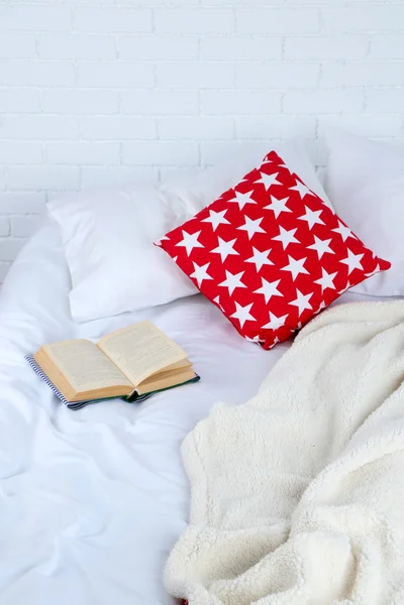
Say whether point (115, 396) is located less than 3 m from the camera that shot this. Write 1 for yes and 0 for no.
1

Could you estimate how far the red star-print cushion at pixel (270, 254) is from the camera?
About 2.355 m.

